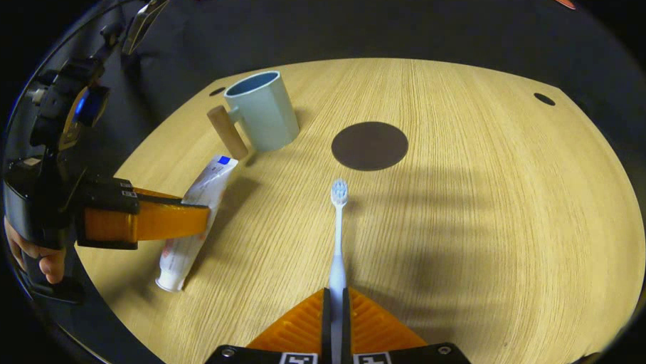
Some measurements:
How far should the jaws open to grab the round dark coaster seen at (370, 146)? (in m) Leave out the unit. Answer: 0.10
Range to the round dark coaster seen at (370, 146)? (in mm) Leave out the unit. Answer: 269
